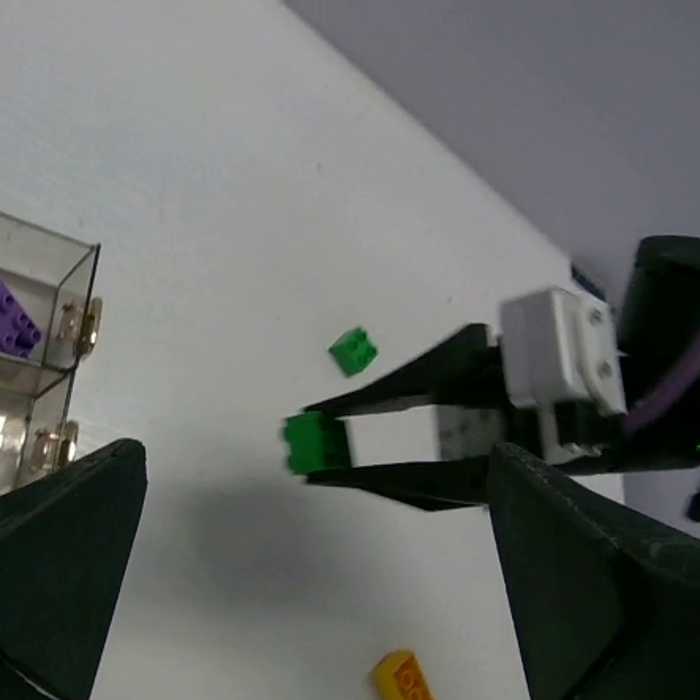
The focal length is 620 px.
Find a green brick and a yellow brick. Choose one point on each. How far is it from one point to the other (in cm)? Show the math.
Green brick: at (353, 351), depth ~ 54.5 cm
Yellow brick: at (402, 686), depth ~ 48.3 cm
Difference in the image plane ~ 26.8 cm
Depth difference = 54.5 - 48.3 = 6.2 cm
Straight-line distance = sqrt(difference in the image plane**2 + depth difference**2) = sqrt(26.8**2 + 6.2**2) = 27.5 cm
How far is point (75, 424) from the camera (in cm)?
34.3
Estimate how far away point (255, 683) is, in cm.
42.5
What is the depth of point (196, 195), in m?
0.496
